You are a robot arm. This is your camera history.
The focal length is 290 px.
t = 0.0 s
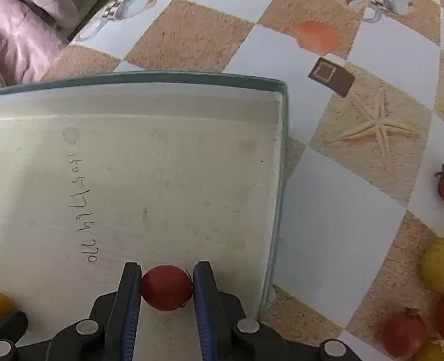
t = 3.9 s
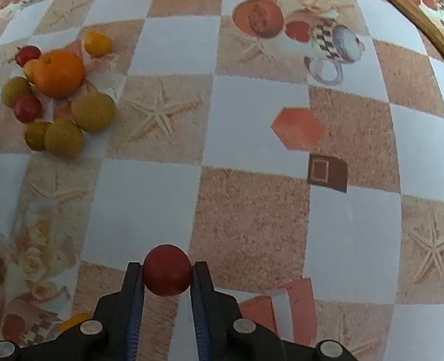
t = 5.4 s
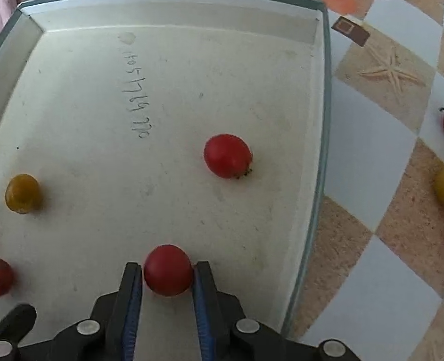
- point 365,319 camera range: 118 millimeters
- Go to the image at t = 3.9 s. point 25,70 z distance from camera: 182 millimeters
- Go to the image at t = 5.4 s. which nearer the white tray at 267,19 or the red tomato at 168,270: the red tomato
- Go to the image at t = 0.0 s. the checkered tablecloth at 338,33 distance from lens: 161 millimeters
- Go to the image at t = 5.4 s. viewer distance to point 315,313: 121 millimeters
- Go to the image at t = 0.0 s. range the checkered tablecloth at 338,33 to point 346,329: 169 millimeters
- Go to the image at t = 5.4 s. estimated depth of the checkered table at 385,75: 154 millimeters
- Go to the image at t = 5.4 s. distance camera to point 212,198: 134 millimeters
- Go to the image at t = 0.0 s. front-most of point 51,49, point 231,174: point 231,174
